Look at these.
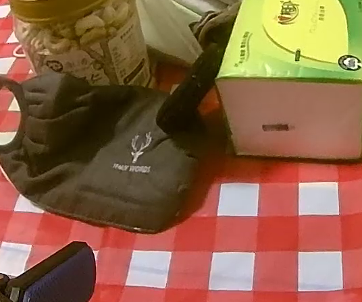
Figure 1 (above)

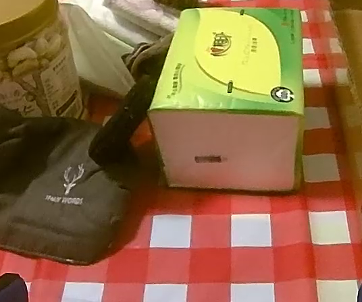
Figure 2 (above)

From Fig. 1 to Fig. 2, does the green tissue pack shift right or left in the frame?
Left
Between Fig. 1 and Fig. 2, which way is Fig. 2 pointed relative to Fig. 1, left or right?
Right
